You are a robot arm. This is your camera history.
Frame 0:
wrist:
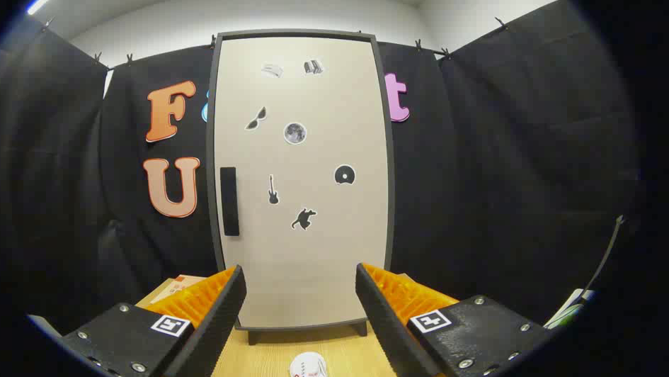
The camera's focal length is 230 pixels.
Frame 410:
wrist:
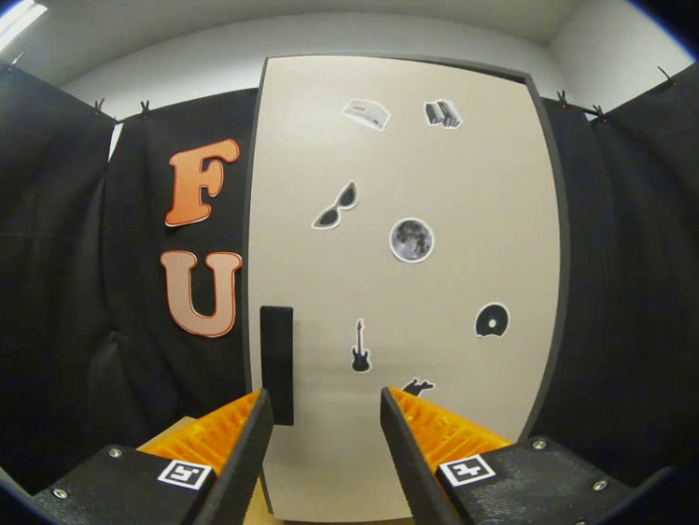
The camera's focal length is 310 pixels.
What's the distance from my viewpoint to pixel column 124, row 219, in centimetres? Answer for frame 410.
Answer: The range from the camera to pixel column 124, row 219 is 90.9 centimetres.
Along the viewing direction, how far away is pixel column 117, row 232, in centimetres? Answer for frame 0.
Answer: Measured from the camera, pixel column 117, row 232 is 79.6 centimetres away.
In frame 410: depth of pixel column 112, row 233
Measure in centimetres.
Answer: The depth of pixel column 112, row 233 is 88.8 centimetres.
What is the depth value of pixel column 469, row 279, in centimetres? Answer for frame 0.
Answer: The camera is separated from pixel column 469, row 279 by 99.5 centimetres.
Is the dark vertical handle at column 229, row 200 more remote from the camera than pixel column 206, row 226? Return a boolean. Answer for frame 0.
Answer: False
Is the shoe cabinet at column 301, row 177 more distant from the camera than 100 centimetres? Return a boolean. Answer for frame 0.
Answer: False
